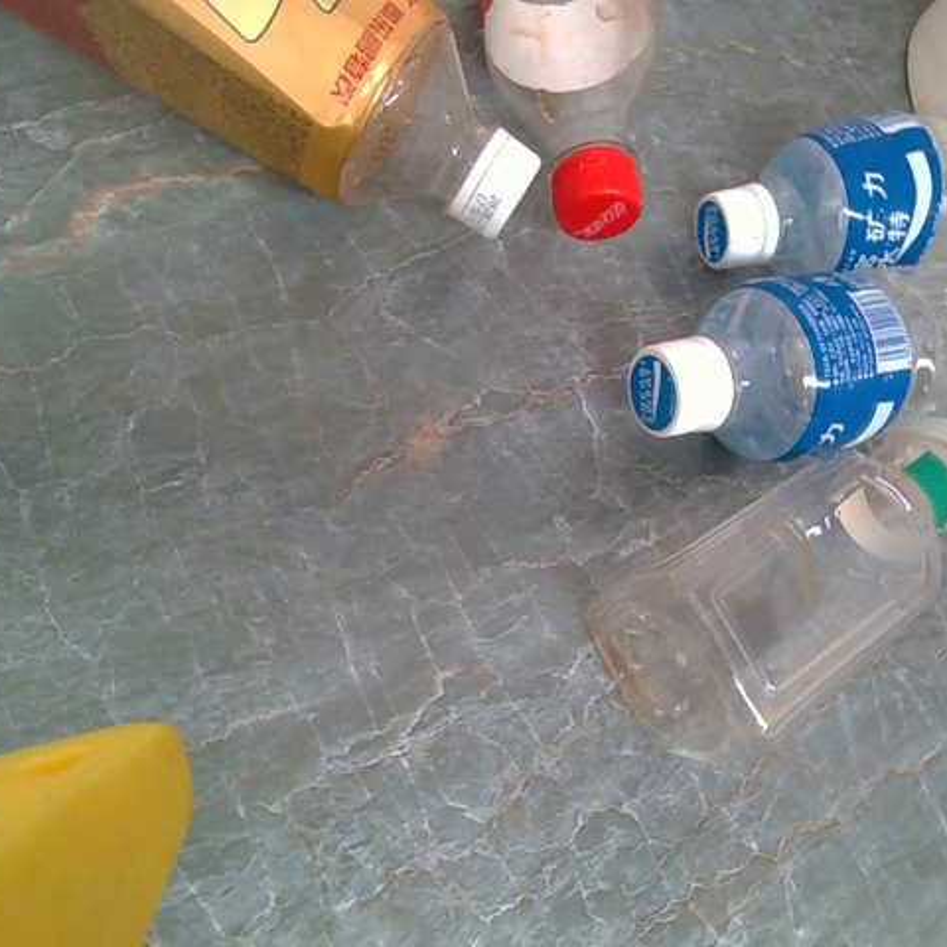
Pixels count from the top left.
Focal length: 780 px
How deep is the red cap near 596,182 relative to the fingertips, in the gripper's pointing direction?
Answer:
about 197 mm
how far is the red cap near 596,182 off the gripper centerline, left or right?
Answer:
right by 7 mm
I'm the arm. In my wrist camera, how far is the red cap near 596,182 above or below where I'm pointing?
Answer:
up by 48 mm
